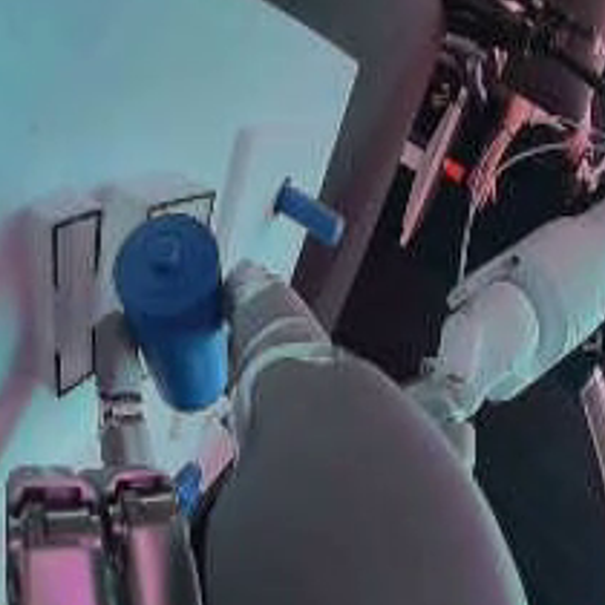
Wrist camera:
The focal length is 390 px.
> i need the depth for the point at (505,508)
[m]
1.353 m
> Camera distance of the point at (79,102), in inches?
4.1 in
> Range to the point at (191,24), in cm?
13.5 cm
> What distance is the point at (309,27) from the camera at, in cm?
22.0 cm
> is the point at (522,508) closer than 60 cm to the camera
No
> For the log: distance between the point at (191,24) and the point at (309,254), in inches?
11.6 in
